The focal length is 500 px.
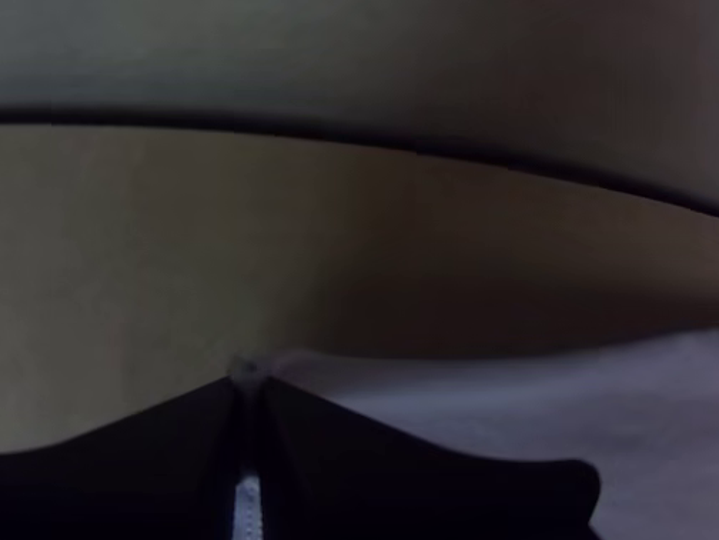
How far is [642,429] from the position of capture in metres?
0.20

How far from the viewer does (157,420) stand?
0.07 meters

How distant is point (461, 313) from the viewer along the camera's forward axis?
0.19 m

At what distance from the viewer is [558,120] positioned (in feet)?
0.66

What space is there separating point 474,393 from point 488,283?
0.152ft

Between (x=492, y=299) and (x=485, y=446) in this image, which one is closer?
(x=485, y=446)

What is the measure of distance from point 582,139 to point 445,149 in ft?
0.23

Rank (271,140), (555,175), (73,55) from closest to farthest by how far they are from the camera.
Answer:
(73,55) → (271,140) → (555,175)

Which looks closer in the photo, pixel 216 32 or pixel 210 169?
pixel 216 32

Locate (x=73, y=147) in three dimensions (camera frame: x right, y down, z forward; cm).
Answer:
(-11.0, -4.9, 16.6)

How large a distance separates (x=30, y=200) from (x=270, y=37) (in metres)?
0.11

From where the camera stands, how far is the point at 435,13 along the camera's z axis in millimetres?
147

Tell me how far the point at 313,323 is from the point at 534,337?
0.305ft

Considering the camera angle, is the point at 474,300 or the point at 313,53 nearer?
the point at 313,53

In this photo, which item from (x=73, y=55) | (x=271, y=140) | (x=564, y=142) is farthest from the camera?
(x=564, y=142)

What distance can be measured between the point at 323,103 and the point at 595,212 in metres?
0.14

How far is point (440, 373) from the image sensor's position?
17.2 cm

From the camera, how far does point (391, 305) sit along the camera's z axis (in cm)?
18.3

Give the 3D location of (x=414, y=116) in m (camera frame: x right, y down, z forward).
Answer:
(0.025, -0.064, 0.202)

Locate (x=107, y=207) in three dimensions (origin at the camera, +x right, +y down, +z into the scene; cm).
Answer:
(-9.3, -2.3, 16.7)

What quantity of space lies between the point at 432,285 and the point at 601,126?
112 millimetres

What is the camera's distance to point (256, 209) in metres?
0.18

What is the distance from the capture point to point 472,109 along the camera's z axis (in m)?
0.20
